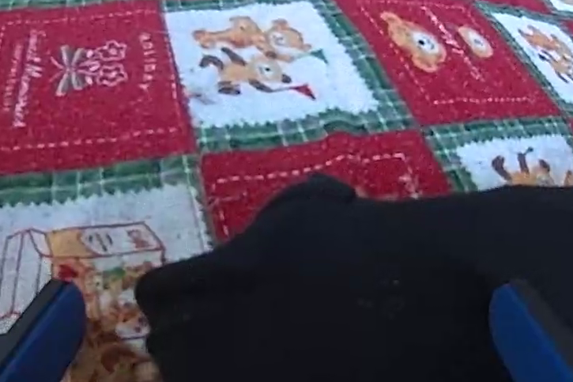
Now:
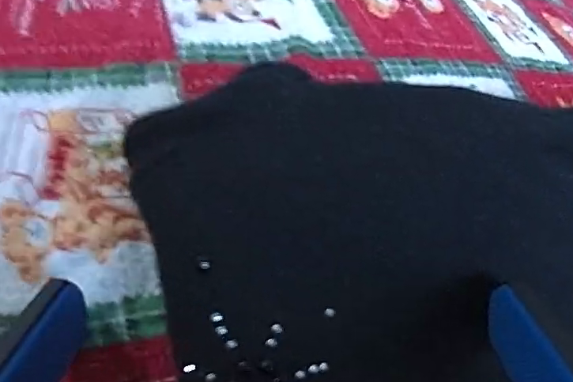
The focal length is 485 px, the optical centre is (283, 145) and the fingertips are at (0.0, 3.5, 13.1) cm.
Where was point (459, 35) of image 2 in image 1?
[512, 83]
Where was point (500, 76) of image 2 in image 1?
[558, 130]
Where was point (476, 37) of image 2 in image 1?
[529, 84]
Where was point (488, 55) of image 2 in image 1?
[543, 106]
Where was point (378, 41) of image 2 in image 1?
[426, 104]
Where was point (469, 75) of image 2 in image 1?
[526, 136]
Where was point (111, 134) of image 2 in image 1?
[123, 256]
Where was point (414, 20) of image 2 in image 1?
[463, 71]
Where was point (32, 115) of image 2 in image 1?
[31, 236]
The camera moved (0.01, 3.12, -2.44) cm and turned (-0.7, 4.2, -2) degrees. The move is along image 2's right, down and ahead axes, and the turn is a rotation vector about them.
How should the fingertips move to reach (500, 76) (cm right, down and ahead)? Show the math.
Same point in image 1: (558, 130)
Lens distortion: too large to triangulate
Depth: about 24.0 cm
Right of the camera: about 11.7 cm
Down from the camera: about -3.7 cm
Offset = (right, down, depth) - fingertips = (11.7, -3.7, 24.0) - (0.0, 3.5, 13.1) = (11.7, -7.2, 10.9) cm
Is that point where the fingertips would close? no
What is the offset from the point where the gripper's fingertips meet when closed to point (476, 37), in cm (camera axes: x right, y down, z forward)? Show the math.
Same point in image 1: (529, 84)
Lens distortion: large, but it has little effect on this depth
Corrected for the turn = (529, 84) rotated by (0.7, -4.2, 2) degrees = (488, 88)
Parallax in y = 88 - 37 = 51 px
Pixels from centre = 88 - 145 = -57 px
Depth = (focal length * move down - pixels from centre * move ahead) / parallax = (485 * 3.12 - (-57) * (-2.44)) / 51 = (1513.2 - 139.08) / 51 = 1374.12 / 51 = 26.9 cm
Right of the camera: about 11.6 cm
Down from the camera: about -6.5 cm
Offset = (right, down, depth) - fingertips = (11.6, -6.5, 26.9) - (0.0, 3.5, 13.1) = (11.6, -10.0, 13.8) cm
Is that point where the fingertips would close? no
